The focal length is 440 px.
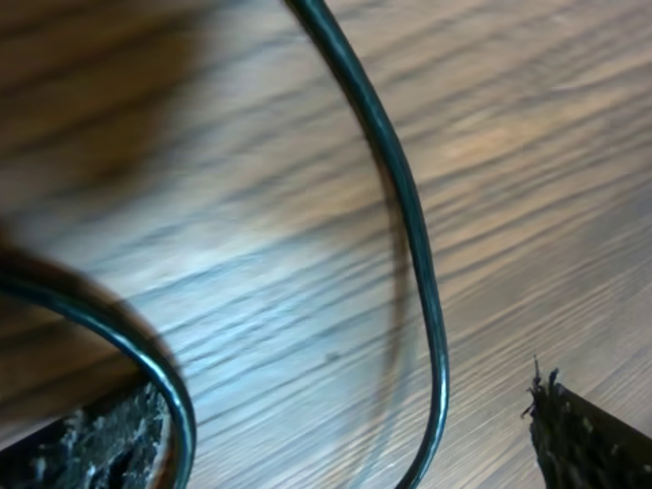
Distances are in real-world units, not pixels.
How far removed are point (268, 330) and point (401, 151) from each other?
0.169 feet

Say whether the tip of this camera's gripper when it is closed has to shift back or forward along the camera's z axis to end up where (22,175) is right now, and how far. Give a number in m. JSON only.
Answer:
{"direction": "back", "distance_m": 0.026}

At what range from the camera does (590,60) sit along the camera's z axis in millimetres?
111

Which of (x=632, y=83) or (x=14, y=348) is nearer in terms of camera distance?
(x=14, y=348)

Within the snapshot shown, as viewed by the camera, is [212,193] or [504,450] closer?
[212,193]

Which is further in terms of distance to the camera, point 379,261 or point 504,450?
point 504,450

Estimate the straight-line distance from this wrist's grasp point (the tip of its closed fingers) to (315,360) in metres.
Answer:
0.023

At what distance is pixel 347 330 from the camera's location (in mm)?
116

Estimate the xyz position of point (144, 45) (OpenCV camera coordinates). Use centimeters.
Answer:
(-2.8, -3.0, 6.8)

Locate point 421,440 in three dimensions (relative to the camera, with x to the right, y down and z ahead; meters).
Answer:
(0.035, 0.073, 0.161)

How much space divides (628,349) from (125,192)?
0.239 m

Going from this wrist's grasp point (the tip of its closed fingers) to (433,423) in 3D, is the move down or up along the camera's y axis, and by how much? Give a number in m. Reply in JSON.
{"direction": "down", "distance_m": 0.029}

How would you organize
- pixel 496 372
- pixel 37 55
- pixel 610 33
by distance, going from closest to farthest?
1. pixel 37 55
2. pixel 610 33
3. pixel 496 372

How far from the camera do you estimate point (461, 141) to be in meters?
0.104

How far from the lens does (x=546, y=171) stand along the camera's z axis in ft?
0.406

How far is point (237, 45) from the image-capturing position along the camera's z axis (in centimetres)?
7.4

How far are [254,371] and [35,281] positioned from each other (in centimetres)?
5.1

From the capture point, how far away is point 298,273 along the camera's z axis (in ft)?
0.331

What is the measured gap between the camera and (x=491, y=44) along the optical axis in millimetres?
95

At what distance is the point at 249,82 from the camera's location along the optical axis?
0.077 metres

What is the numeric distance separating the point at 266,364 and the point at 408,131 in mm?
65

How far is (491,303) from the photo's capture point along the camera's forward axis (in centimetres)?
14.1

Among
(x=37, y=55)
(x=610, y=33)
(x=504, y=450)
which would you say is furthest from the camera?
(x=504, y=450)

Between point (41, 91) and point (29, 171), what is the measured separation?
0.012 meters

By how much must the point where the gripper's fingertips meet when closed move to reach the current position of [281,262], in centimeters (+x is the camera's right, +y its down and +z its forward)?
(-1.4, -3.0, 0.3)

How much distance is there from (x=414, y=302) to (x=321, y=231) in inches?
1.61

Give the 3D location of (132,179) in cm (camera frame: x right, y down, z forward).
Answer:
(-3.3, -1.1, 7.6)
